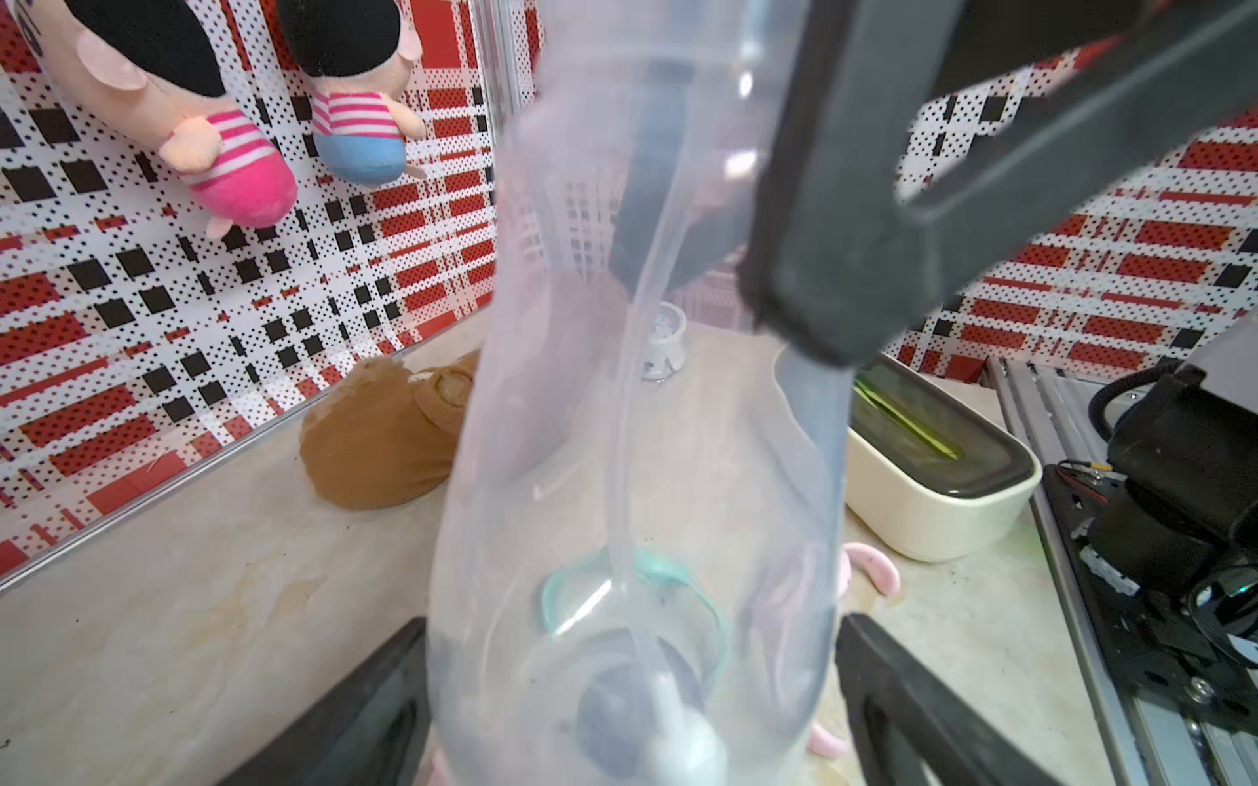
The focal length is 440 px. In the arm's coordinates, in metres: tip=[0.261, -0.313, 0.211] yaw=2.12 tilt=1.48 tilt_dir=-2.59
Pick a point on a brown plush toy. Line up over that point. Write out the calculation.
Brown plush toy: pixel (382, 430)
Going straight down, the gripper lands: below the image
Error right in the image ≈ -0.204 m
Error up in the image ≈ 0.226 m
Image right, in the arm's axes = (cos(yaw), sin(yaw)) = (cos(2.12), sin(2.12)) = (-0.522, 0.853)
Image up, in the arm's axes = (-sin(yaw), cos(yaw)) = (-0.853, -0.522)
Move = error right × image right + error up × image up = -0.204 × (-0.522, 0.853) + 0.226 × (-0.853, -0.522) = (-0.086, -0.292) m
Target = tip + move = (0.261, -0.313) + (-0.086, -0.292) = (0.175, -0.605) m
Distance to move = √((-0.086)² + (-0.292)²) = 0.304 m
Lined up to begin with (within 0.02 m)? 0.304 ≥ 0.02, so no
